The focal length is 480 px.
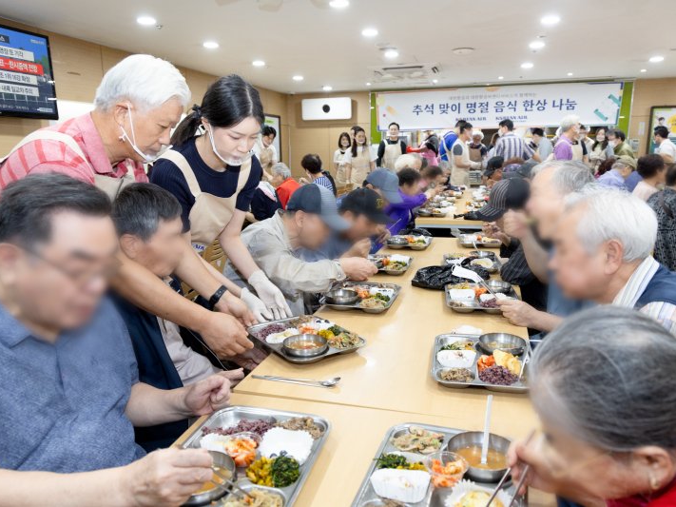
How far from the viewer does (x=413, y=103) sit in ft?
44.9

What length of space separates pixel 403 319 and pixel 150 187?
1.60 metres

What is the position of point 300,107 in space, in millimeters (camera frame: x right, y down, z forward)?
(-1157, -4526, 14857)

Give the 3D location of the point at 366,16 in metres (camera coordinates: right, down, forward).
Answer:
(0.37, -3.06, 6.19)

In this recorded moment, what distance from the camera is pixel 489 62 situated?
9638 mm

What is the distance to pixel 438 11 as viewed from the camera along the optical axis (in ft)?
19.8

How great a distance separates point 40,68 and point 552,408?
7135 millimetres

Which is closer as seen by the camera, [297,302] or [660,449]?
[660,449]

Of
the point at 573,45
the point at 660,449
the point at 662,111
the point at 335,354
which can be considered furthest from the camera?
the point at 662,111

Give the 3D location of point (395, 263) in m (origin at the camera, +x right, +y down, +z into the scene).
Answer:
(0.47, 0.08, 3.89)

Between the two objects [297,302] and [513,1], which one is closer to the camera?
[297,302]

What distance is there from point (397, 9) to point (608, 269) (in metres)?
5.65

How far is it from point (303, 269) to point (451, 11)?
4.75m

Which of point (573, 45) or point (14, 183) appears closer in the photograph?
point (14, 183)

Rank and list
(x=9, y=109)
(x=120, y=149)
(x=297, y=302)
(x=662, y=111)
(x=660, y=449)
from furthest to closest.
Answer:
1. (x=662, y=111)
2. (x=9, y=109)
3. (x=297, y=302)
4. (x=120, y=149)
5. (x=660, y=449)

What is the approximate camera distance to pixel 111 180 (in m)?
1.78

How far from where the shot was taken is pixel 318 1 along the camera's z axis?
18.1 feet

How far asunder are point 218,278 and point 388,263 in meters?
1.65

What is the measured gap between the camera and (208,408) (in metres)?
1.70

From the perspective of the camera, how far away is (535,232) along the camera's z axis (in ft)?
3.34

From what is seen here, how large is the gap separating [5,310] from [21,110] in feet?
21.6

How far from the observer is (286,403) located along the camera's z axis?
5.89 ft

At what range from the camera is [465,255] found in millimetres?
4217
